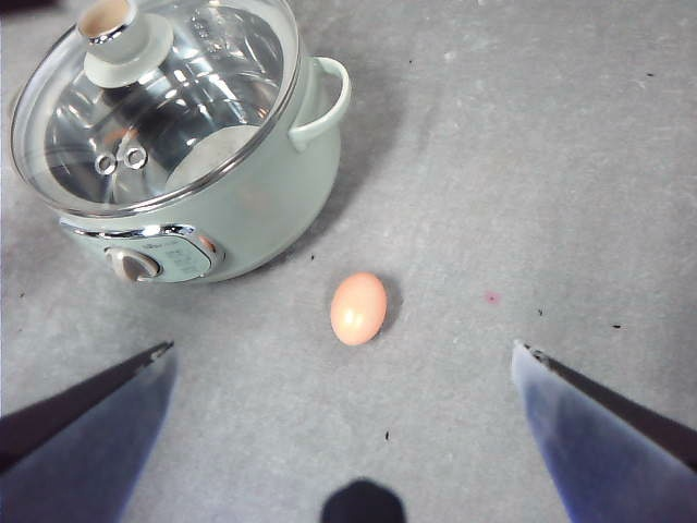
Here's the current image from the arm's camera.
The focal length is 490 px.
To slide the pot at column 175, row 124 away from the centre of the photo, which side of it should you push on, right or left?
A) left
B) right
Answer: B)
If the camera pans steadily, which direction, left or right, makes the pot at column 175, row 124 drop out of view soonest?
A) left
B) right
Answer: B)
